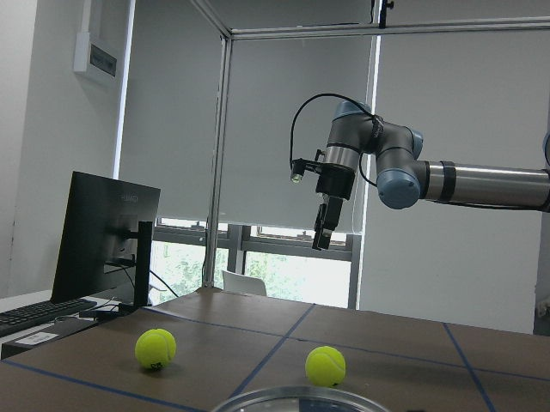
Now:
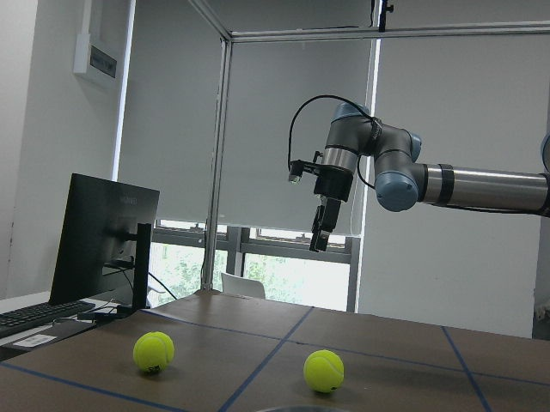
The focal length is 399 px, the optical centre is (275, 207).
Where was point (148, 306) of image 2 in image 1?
[149, 304]
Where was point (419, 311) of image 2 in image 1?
[420, 308]
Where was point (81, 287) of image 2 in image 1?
[82, 286]
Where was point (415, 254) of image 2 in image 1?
[416, 251]
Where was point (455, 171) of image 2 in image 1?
[456, 168]
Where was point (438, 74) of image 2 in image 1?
[439, 71]
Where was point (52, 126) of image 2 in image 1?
[53, 125]
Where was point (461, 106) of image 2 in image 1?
[461, 103]
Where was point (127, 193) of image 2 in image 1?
[128, 191]
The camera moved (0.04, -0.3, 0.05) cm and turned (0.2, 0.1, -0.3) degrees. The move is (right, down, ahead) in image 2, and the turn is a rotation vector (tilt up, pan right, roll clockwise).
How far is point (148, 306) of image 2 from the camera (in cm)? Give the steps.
Same point in image 1: (149, 304)
Lens distortion: small
Without the rotation = (149, 304) rotated by (-0.2, -0.1, 0.3) degrees = (148, 305)
Parallax in y = 305 - 306 = -1 px, too small to triangulate
Depth ~ 126.4 cm
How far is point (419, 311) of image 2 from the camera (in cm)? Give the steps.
Same point in image 1: (420, 308)
Lens distortion: small
Without the rotation = (420, 308) rotated by (-0.2, -0.1, 0.3) degrees = (419, 310)
Parallax in y = 310 - 311 = -1 px, too small to triangulate
Depth ~ 228.0 cm
